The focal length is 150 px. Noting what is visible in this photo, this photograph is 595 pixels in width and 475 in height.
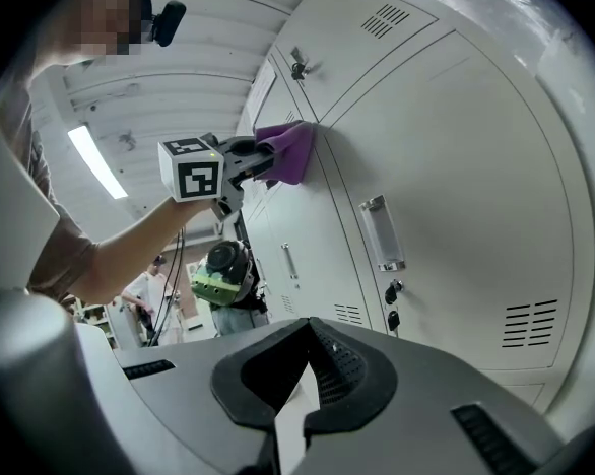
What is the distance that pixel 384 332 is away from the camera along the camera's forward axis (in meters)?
0.211

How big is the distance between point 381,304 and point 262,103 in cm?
62.9

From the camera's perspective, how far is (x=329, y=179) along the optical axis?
258mm

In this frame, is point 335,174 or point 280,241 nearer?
point 335,174

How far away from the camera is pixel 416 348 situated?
0.056 metres

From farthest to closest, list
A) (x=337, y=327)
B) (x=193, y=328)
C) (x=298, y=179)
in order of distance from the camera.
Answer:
(x=193, y=328), (x=298, y=179), (x=337, y=327)

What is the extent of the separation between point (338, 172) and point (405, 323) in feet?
0.858

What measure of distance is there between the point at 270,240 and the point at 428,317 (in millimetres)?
467

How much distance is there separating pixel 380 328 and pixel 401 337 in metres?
0.040

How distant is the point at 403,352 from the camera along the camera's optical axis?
56mm

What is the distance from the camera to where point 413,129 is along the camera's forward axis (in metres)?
0.131

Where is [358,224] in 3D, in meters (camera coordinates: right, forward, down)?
(0.095, 0.227, -0.020)

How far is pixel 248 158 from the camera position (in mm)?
228

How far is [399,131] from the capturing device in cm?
14.6

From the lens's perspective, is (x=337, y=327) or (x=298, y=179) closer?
(x=337, y=327)

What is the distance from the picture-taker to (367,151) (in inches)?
7.49

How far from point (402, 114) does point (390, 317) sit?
0.855ft

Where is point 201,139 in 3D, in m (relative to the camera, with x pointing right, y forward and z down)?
(-0.144, 0.190, -0.146)

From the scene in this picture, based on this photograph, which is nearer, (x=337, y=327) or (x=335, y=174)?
(x=337, y=327)

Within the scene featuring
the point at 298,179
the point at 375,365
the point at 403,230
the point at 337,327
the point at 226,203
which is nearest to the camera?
the point at 375,365

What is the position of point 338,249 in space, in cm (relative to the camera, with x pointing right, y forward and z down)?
(7.5, 27.1, 2.1)

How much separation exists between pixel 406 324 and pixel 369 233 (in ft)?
0.492

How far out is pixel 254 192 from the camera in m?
0.572
